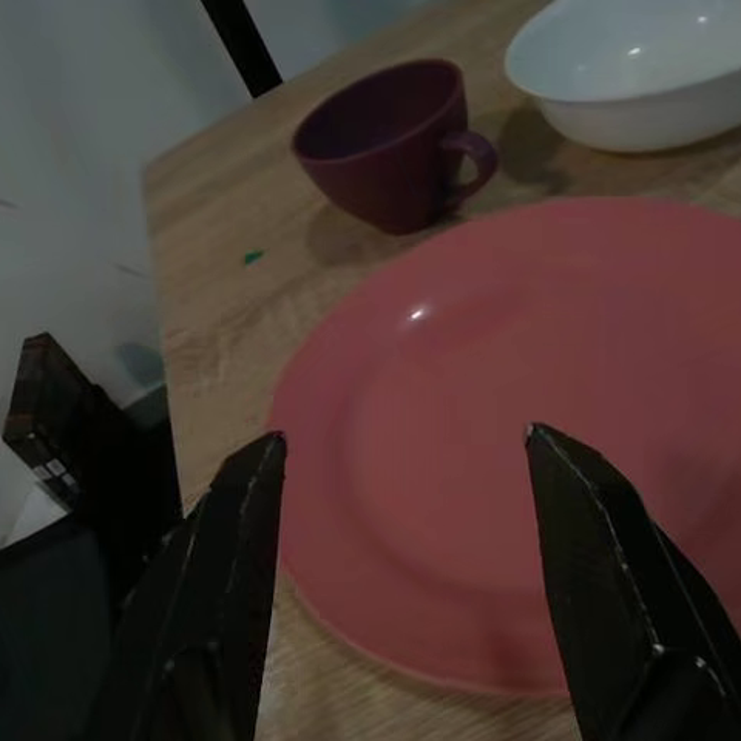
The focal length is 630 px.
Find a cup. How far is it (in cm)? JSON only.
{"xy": [389, 181], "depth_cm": 31.3}
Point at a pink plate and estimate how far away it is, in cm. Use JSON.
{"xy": [661, 331], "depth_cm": 23.6}
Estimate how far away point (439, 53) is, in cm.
50.4
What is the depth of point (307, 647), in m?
0.21
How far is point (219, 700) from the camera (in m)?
0.07
